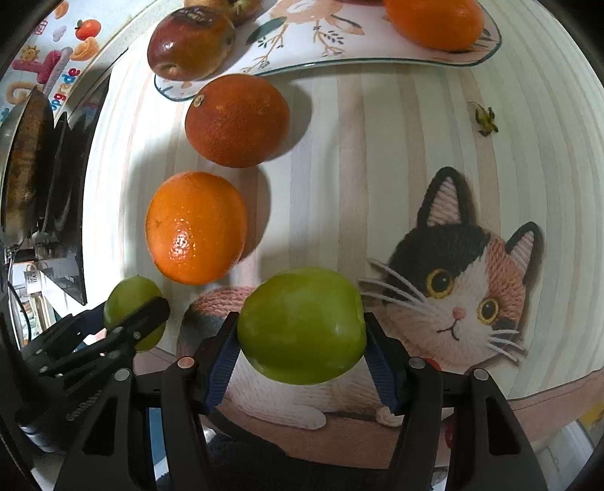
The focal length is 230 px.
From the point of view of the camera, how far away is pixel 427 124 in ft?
0.338

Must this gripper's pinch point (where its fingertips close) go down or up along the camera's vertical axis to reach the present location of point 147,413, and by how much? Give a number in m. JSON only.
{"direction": "down", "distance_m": 0.020}

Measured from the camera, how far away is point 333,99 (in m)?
0.118

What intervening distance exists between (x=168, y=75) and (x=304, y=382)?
210 millimetres

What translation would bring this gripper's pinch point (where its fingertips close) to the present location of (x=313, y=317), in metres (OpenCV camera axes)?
(0.004, -0.014, -0.043)

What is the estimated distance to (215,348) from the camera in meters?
0.082

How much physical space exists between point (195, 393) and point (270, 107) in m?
0.120

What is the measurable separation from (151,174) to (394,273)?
0.207 m

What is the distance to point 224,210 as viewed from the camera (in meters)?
0.109

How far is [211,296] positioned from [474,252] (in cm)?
17.0

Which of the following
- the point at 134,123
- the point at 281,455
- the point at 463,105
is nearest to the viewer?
the point at 463,105

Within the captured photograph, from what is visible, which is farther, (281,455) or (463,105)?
(281,455)

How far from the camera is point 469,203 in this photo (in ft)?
0.331

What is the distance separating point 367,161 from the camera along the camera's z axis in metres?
0.117

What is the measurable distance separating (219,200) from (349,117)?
0.286ft

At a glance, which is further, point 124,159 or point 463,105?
point 124,159

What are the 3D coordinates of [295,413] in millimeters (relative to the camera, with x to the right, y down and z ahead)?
(-3, 117, 145)

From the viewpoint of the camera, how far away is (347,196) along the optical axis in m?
0.122

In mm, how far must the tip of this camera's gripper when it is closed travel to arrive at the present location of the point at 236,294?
49

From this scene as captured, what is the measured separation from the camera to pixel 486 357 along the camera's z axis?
0.334 feet

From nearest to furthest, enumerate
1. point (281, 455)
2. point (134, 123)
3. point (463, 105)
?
point (463, 105)
point (281, 455)
point (134, 123)

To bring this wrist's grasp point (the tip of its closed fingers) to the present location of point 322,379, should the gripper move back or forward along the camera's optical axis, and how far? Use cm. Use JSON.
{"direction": "back", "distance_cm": 3.8}

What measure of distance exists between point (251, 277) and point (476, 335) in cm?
14.7

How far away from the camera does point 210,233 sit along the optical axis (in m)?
0.105

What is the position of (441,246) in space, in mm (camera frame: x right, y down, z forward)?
(76, -6, 109)

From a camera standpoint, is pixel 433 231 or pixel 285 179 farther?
pixel 285 179

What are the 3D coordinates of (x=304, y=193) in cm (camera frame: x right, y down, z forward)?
(0.3, -3.6, 12.9)
